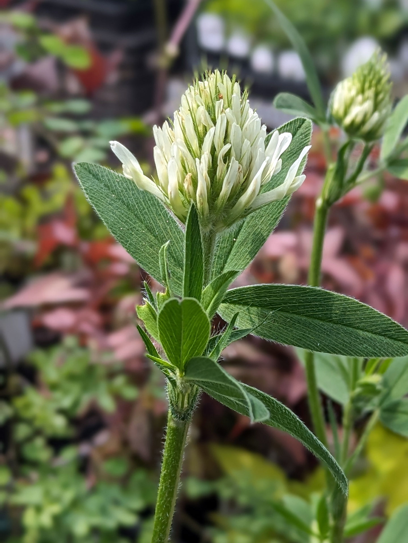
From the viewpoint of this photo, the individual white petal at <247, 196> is 16 centimetres away.
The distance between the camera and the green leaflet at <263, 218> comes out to 18 centimetres.
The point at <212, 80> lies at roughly 16 centimetres from the camera.
